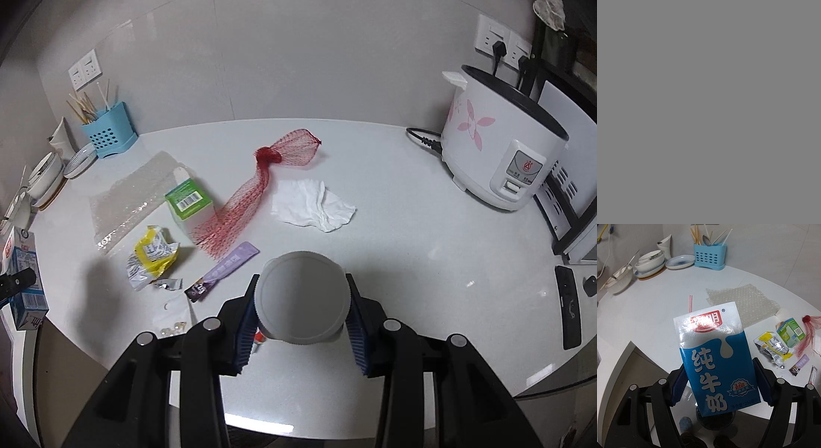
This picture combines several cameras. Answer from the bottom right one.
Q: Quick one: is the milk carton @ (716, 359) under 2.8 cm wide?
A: No
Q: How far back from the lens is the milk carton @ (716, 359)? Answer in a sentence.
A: From the lens, the milk carton @ (716, 359) is about 95 mm away.
